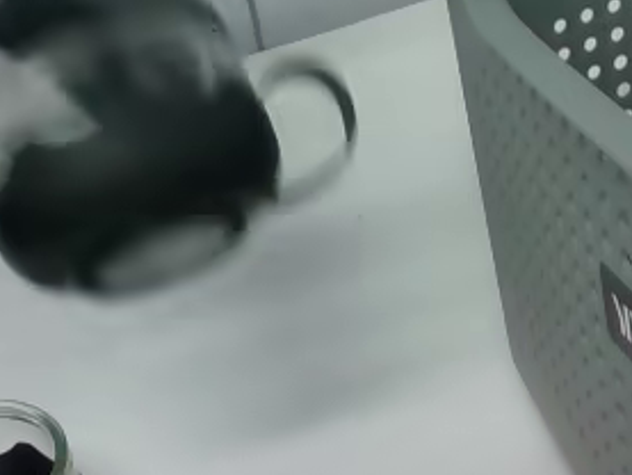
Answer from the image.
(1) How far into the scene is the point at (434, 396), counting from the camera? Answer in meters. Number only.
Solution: 0.477
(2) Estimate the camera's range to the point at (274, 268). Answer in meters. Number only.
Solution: 0.570
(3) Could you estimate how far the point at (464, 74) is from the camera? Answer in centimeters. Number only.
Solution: 40.6
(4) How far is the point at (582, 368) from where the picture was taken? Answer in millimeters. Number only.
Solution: 379
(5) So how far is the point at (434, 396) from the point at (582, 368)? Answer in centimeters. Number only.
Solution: 10.4
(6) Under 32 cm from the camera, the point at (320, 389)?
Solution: No
